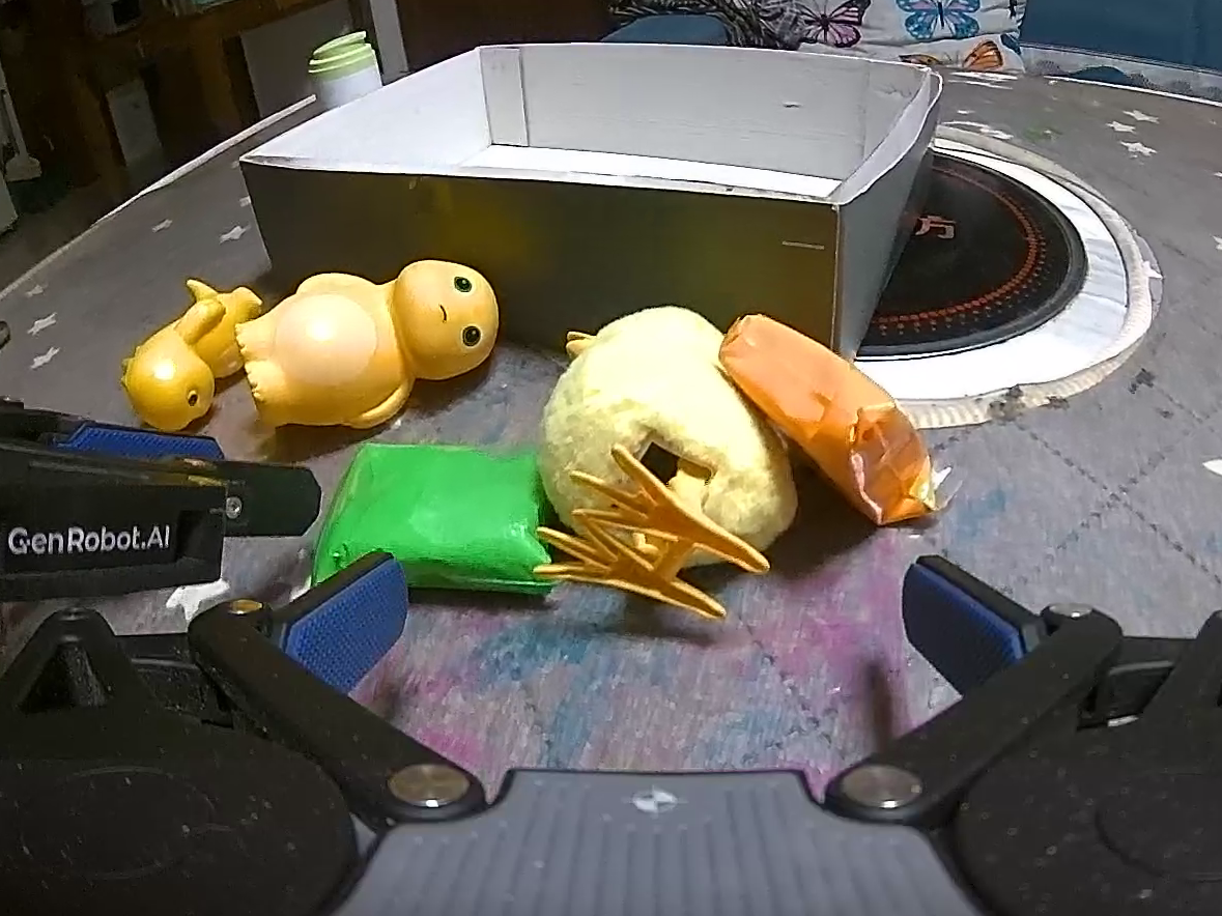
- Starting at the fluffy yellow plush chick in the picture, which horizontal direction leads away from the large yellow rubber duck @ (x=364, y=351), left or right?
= right
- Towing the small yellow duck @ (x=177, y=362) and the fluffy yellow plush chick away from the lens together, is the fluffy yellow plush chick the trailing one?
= yes
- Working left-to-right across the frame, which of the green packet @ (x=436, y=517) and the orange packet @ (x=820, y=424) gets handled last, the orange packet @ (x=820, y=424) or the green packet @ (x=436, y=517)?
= the orange packet
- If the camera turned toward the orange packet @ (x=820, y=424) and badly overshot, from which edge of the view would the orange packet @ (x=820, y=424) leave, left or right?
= left
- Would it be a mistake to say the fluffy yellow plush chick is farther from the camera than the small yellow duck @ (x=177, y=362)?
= yes
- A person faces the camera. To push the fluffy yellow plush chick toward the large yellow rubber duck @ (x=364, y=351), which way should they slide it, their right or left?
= right
